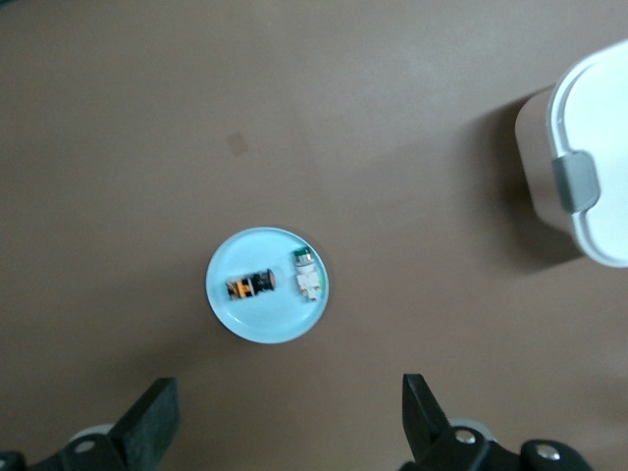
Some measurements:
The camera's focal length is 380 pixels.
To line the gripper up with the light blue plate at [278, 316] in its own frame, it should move 5.2 centimeters to the left and 9.7 centimeters down.
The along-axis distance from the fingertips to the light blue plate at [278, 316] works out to 43.1 centimeters.
